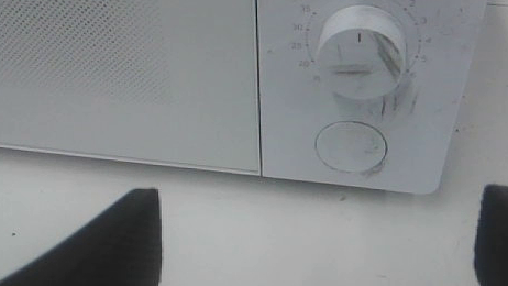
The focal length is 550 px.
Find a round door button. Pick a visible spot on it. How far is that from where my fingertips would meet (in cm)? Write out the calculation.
Where the fingertips would meet: pixel (320, 226), depth ≈ 12.0 cm
Round door button: pixel (351, 147), depth ≈ 27.6 cm
Forward = object depth − fingertip depth = 27.6 − 12.0 = 15.6 cm
Right of the fingertips ≈ 1.6 cm
Down from the fingertips ≈ 0.1 cm
Total distance = √(forward² + right² + down²) = √(15.6² + 1.6² + 0.1²) = 15.7 cm
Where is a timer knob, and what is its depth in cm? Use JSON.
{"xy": [362, 50], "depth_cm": 21.9}
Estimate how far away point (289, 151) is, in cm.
28.3
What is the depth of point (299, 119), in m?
0.269
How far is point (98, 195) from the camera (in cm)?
30.4
